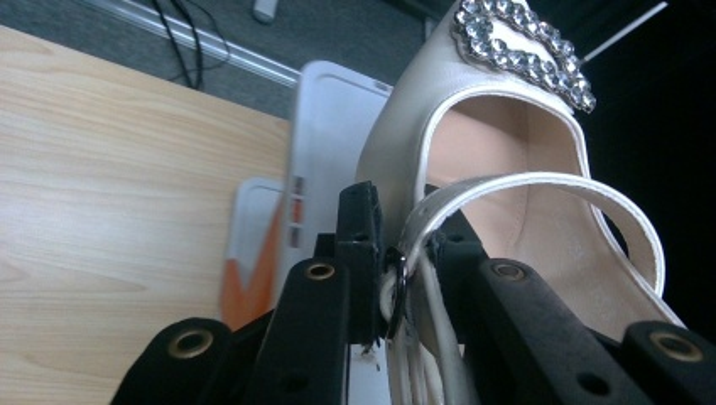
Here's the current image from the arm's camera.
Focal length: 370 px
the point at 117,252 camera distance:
27.9 centimetres
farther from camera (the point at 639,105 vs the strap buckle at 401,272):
The point at 639,105
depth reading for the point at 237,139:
36.7 centimetres
